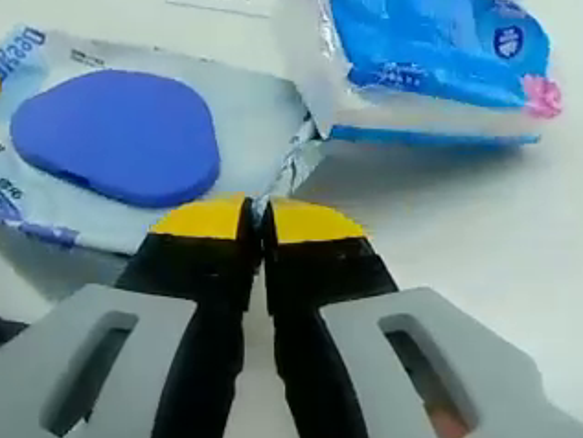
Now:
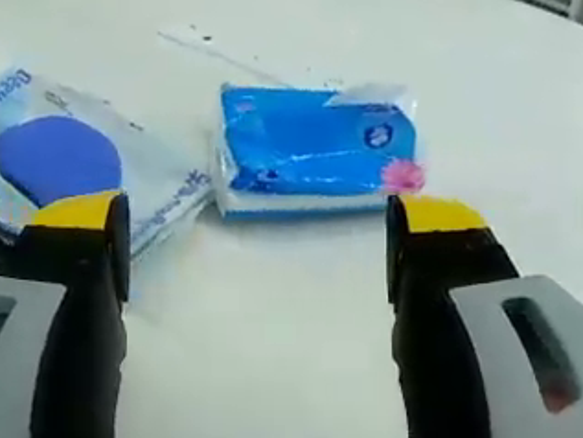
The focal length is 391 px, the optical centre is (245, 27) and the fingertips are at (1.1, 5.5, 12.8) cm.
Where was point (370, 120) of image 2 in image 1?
[498, 19]
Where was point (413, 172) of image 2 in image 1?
[548, 90]
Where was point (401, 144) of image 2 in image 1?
[534, 54]
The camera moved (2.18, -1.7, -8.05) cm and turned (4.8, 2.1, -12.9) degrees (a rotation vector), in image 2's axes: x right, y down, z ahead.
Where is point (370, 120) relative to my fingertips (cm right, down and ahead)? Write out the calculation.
Same point in image 1: (498, 19)
Lens distortion: too large to triangulate
Depth by eye ~ 25.0 cm
Right of the camera ~ 8.4 cm
Down from the camera ~ 6.3 cm
From the fingertips = (right, down, depth) - fingertips = (8.4, 6.3, 25.0) - (1.1, 5.5, 12.8) = (7.3, 0.8, 12.2) cm
Between the fingers? no
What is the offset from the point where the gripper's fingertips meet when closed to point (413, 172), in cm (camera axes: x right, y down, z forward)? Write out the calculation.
Same point in image 1: (548, 90)
Lens distortion: too large to triangulate
Depth by eye ~ 23.3 cm
Right of the camera ~ 11.2 cm
Down from the camera ~ 9.7 cm
From the fingertips = (right, down, depth) - fingertips = (11.2, 9.7, 23.3) - (1.1, 5.5, 12.8) = (10.1, 4.2, 10.5) cm
Between the fingers? no
